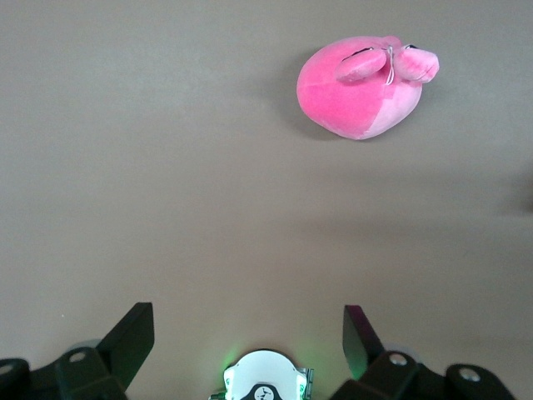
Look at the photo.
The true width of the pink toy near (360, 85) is 0.169 m.
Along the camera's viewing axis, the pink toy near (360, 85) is 0.424 m out.
